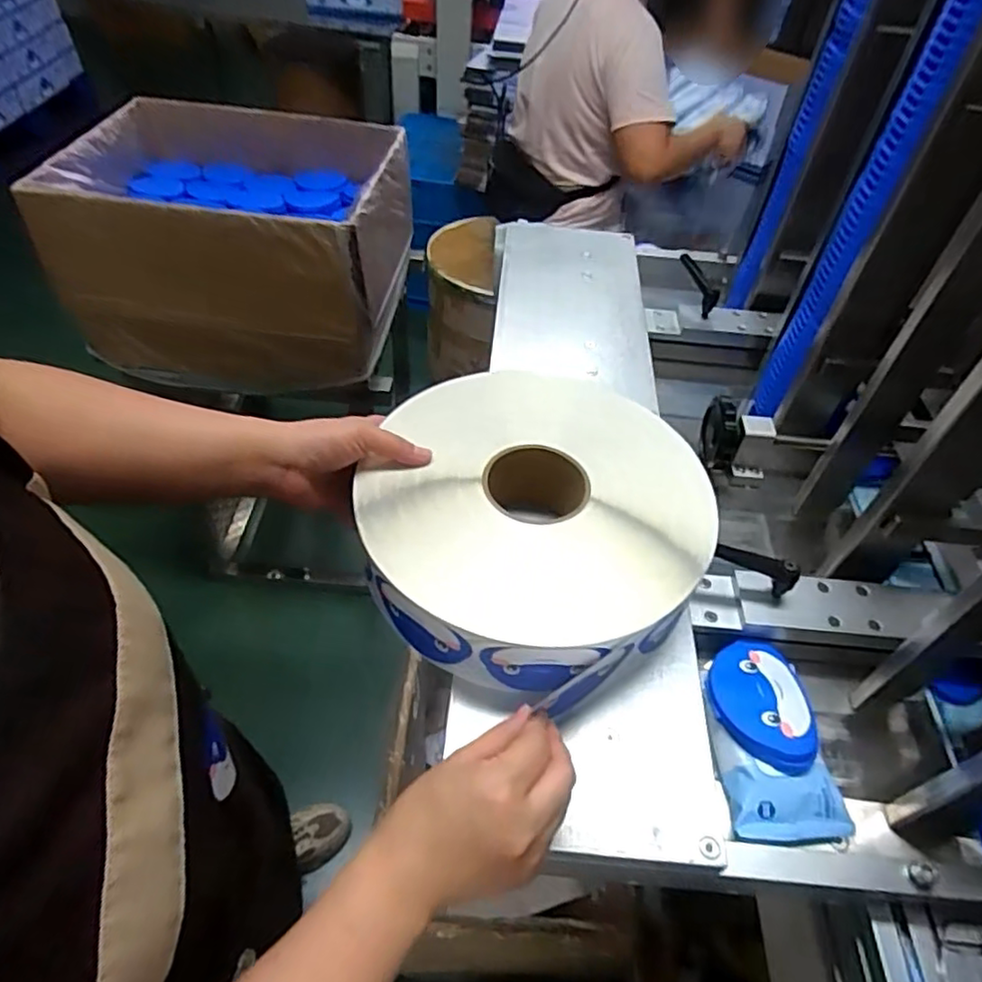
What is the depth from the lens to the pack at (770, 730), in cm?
47.4
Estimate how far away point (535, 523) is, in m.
0.469
